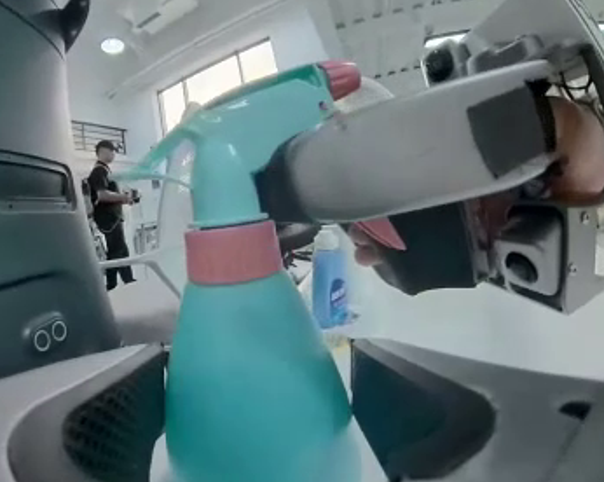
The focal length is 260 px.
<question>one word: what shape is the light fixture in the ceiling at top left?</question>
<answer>Round</answer>
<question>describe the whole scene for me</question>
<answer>A teal spray bottle with a pink collar and nozzle stands between the gripper jaws in the foreground, with another gripper-like device reaching in from the right. Behind it are a bottle of blue liquid and a person in dark clothes and a cap. The room is bright, with white walls and windows high up.</answer>
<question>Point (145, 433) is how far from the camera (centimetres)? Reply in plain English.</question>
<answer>Looking through the camera, point (145, 433) is about 7.9 centimetres away.</answer>
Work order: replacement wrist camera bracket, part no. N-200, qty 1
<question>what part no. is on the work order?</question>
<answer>The part number is N-200.</answer>
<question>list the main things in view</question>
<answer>Spray bottle, gripper parts, bottle of blue liquid, person, windows, ceiling light</answer>
